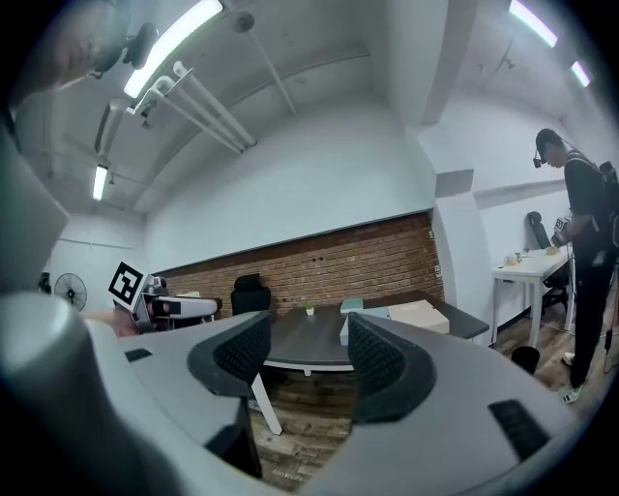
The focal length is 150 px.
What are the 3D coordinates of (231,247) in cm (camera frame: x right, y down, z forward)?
(-88.9, 4.2, 153.7)

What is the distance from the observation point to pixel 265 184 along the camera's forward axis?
1.49m

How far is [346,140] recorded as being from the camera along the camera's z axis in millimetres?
1277

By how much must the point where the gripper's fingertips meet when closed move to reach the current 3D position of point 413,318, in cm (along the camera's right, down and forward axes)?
(48.6, 29.3, 44.7)

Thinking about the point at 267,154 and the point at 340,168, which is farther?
the point at 267,154

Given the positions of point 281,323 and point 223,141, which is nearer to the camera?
point 281,323

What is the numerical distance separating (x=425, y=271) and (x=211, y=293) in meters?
2.52

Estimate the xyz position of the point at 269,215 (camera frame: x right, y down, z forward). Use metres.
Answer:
(-0.412, -0.284, 1.427)

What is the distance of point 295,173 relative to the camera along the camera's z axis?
1.40 m

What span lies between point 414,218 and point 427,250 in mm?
307

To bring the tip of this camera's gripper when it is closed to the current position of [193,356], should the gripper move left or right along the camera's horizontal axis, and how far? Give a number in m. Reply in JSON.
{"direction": "left", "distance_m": 0.036}

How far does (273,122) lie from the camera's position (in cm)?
159.5

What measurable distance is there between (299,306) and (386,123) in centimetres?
209.8

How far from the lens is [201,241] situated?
5.653ft

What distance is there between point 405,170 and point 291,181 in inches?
42.61

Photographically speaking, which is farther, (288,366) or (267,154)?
(267,154)

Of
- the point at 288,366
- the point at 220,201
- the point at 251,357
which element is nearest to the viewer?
the point at 251,357

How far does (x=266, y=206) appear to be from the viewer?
1451 millimetres

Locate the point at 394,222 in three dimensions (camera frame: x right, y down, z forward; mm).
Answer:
(755, -193, 1207)

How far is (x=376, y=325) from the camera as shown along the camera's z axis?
0.216ft

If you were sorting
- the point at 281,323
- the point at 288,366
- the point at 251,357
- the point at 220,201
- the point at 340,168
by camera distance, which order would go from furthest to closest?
the point at 220,201 → the point at 340,168 → the point at 281,323 → the point at 288,366 → the point at 251,357

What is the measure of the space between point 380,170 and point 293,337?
1.45m

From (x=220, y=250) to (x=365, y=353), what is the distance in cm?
188.8

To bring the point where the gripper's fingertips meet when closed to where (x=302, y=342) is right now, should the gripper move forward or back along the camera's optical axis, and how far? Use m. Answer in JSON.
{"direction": "forward", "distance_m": 0.576}

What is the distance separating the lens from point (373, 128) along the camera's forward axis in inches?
47.55

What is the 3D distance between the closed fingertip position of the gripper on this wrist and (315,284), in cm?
129.4

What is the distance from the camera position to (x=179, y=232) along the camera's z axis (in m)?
1.95
